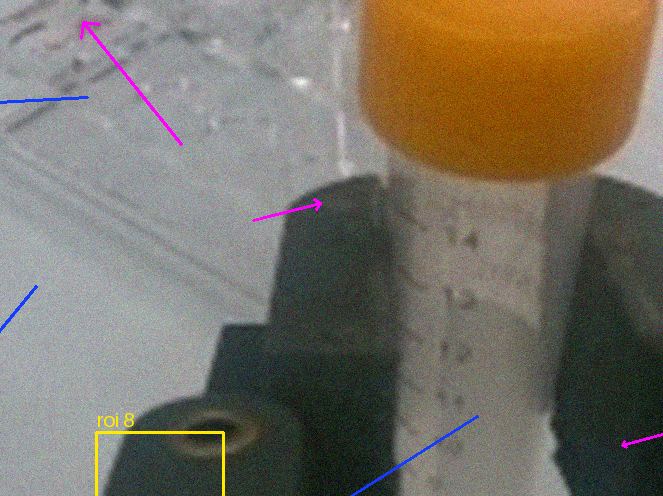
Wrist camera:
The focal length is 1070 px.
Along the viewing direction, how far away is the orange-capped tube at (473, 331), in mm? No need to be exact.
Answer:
80 millimetres.
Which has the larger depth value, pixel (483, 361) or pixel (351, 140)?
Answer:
Pixel (351, 140).
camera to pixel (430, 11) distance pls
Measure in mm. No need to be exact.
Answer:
60 millimetres.
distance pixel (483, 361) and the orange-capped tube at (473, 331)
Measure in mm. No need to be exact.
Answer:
4 millimetres.
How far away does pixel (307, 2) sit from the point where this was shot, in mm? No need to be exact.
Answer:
221 millimetres.
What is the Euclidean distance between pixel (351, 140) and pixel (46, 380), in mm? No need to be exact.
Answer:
90 millimetres.
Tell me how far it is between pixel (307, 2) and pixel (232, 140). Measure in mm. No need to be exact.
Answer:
37 millimetres.
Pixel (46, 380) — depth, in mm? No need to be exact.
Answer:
247 millimetres.
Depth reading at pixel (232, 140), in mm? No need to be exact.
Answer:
242 millimetres.
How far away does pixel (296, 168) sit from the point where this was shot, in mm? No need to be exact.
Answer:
239 millimetres.
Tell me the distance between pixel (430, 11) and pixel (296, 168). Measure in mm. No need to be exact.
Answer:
179 millimetres.
